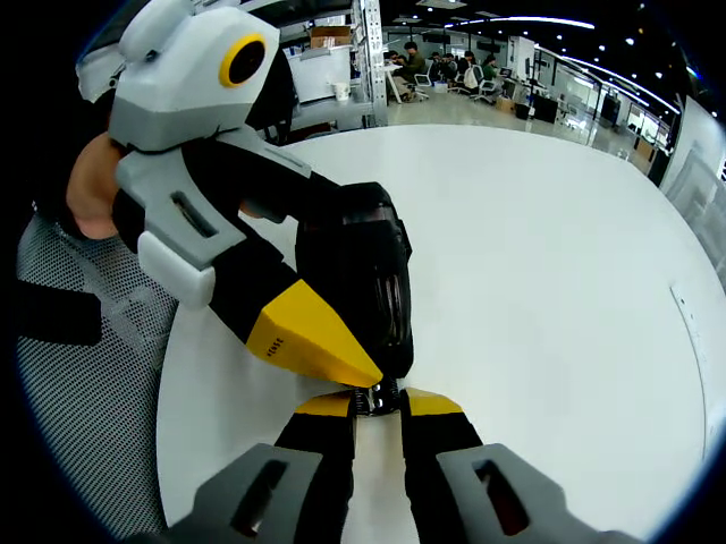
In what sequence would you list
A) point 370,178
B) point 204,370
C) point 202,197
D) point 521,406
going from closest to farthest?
point 202,197
point 521,406
point 204,370
point 370,178

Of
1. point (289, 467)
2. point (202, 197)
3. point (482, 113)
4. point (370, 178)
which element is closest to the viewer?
point (289, 467)

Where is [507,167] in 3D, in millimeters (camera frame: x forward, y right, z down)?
(274, 191, -157)

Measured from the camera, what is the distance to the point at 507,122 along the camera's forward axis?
8.527ft

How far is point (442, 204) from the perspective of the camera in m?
0.23

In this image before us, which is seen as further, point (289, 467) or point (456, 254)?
point (456, 254)

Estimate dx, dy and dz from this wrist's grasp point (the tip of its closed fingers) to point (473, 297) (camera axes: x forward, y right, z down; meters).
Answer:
(0.033, 0.068, -0.049)

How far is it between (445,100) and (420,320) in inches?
186.24

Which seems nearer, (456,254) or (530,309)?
(530,309)

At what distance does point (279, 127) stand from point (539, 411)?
1.00 m

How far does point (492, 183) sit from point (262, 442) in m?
0.33

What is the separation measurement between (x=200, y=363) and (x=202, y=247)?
13.7cm

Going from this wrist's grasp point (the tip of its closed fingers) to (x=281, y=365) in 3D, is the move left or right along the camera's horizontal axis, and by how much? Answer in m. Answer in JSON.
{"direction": "left", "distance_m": 0.035}

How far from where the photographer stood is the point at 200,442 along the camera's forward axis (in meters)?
0.10

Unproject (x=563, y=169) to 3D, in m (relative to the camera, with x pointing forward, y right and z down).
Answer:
(0.281, 0.326, -0.186)

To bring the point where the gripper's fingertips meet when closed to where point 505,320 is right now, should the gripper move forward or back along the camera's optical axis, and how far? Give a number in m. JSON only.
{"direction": "forward", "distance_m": 0.020}

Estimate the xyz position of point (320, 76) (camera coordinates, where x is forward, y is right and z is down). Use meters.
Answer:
(0.755, -0.222, -0.880)

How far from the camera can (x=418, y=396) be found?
9.6 centimetres

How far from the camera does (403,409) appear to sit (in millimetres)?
95

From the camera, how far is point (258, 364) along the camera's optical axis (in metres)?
0.14

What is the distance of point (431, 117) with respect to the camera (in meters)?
2.66

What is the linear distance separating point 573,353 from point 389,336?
0.14m

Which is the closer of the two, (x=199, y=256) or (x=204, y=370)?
(x=199, y=256)

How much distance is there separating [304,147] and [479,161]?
0.932 ft

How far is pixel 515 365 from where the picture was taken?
12.5 centimetres

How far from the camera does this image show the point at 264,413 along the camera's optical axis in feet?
0.40

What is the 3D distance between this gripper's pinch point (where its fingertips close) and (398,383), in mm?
12
